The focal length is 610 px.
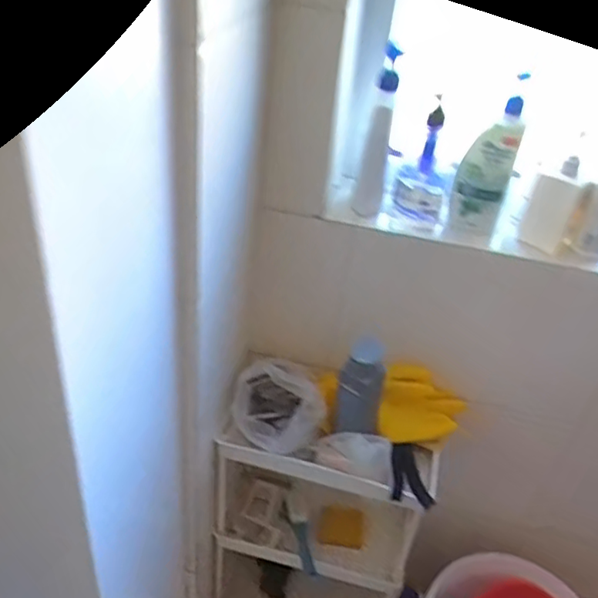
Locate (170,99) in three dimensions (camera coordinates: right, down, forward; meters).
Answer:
(-0.126, -0.196, 0.601)

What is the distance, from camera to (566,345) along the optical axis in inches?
43.96

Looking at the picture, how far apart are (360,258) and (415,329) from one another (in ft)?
0.738

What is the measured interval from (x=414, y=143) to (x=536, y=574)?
83.4 cm

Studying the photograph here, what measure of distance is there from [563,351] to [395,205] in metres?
0.428

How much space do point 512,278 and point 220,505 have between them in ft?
2.207

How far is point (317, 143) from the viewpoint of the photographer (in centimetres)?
88.0

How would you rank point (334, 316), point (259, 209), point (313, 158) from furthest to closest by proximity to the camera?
point (334, 316)
point (259, 209)
point (313, 158)

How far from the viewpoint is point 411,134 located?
0.947 metres

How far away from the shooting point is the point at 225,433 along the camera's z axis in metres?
1.011

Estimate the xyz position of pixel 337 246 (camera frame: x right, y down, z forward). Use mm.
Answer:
(63, -84, 995)

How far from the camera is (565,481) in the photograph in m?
1.297

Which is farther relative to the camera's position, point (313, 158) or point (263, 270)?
point (263, 270)

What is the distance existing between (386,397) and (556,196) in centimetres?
41.5

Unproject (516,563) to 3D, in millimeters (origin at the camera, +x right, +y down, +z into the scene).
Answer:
(413, 502, 1161)

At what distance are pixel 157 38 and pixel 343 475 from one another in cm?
69.7

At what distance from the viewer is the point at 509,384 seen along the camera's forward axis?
1.236 meters

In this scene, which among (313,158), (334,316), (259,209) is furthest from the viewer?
(334,316)

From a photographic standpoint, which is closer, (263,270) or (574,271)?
(574,271)

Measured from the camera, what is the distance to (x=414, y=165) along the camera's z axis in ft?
3.184

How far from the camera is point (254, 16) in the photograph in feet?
2.375

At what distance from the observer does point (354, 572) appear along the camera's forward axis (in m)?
1.133
